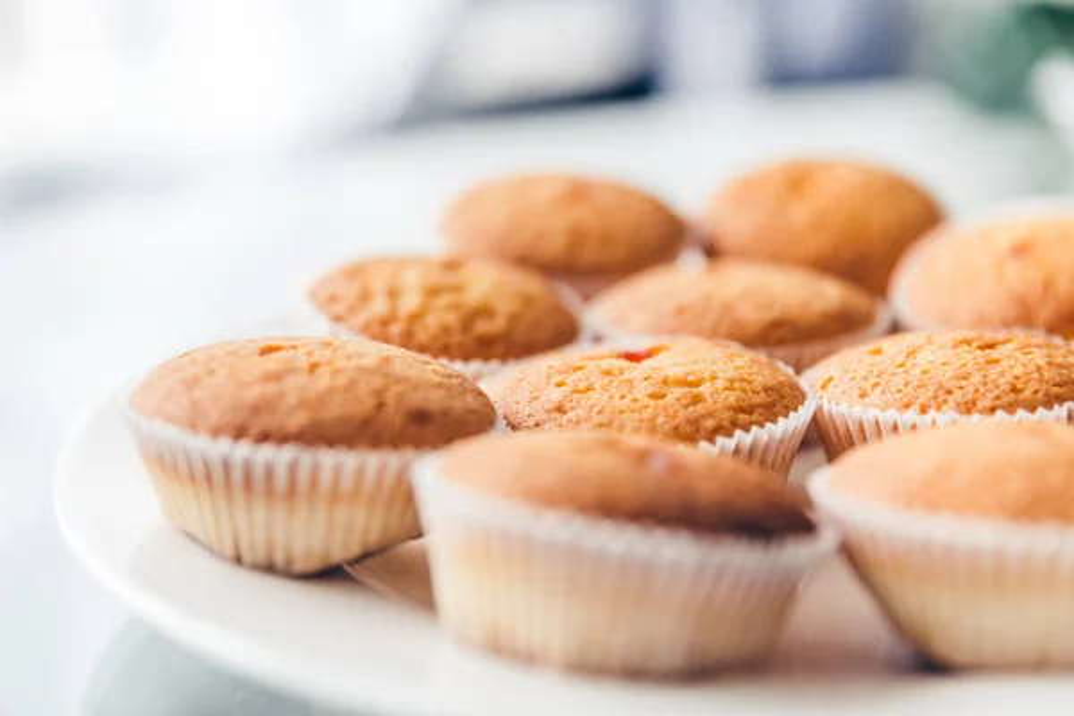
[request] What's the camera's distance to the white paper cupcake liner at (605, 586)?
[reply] 38.3 cm
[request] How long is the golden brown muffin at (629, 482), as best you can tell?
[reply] 6.1 cm
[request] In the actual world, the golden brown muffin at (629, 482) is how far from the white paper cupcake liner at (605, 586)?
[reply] 1.8 cm
